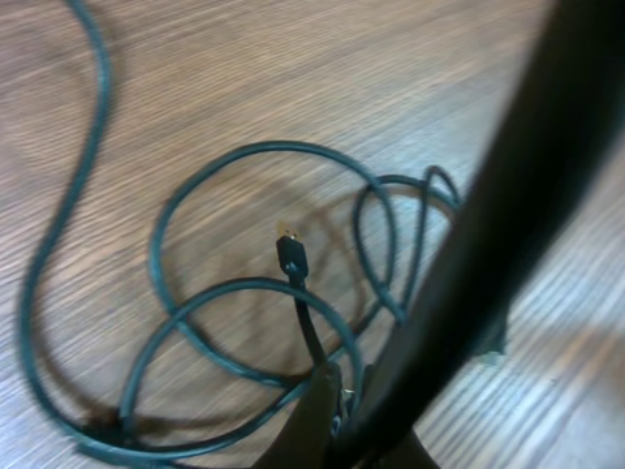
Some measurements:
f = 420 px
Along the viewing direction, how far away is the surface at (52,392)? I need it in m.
around 0.201m
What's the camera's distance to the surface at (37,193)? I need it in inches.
around 8.4in
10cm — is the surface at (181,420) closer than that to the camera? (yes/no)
no
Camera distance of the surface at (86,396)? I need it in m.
around 0.205m
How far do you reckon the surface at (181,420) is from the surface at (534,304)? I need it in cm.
around 25.6cm
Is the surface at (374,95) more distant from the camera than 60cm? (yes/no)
no
